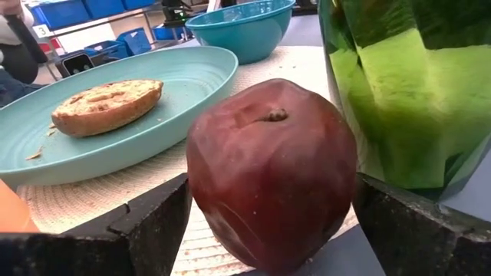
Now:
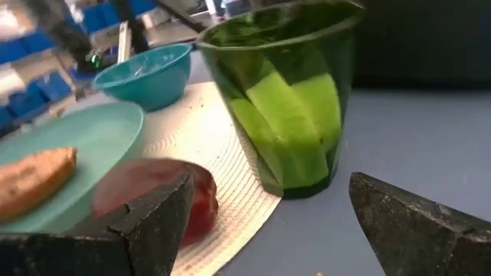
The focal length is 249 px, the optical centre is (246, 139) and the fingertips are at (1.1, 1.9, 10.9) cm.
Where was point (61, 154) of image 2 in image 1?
[149, 85]
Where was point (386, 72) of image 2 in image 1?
out of view
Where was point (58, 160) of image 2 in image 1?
[146, 90]
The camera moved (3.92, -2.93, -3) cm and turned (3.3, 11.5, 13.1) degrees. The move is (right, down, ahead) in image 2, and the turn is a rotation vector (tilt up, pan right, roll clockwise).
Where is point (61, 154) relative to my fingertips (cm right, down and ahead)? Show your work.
Match in image 1: (149, 85)
Lens distortion: small
Corrected for the turn = (149, 85) rotated by (-3.3, -11.5, -13.1) degrees = (78, 126)
Shift in y = 126 - 154 = -28 px
Pixels from centre = 126 - 139 = -13 px
Depth = (focal length · move down - pixels from centre · move ahead) / shift = (249 · (-2.93) - (-13) · (-3)) / (-28) = (-729.57 - 39) / (-28) = -768.57 / (-28) = 27.4 cm
Right of the camera ≈ -20.6 cm
Down from the camera ≈ 1.7 cm
Offset = (right, down, depth) - fingertips = (-20.6, 1.7, 27.4) - (1.1, 1.9, 10.9) = (-21.7, -0.2, 16.5) cm
Between the fingers? no
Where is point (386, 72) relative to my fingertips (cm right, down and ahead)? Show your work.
Match in image 1: out of view, so can't triangulate
Estimated depth ≈ 24.0 cm
Right of the camera = (x - centre x) · depth / focal length = (386 - 246) · 24.0 / 249 = 13.5 cm
Down from the camera = (y - centre y) · depth / focal length = (72 - 139) · 24.0 / 249 = -6.5 cm
Offset = (right, down, depth) - fingertips = (13.5, -6.5, 24.0) - (1.1, 1.9, 10.9) = (12.4, -8.4, 13.1) cm
Between the fingers? no
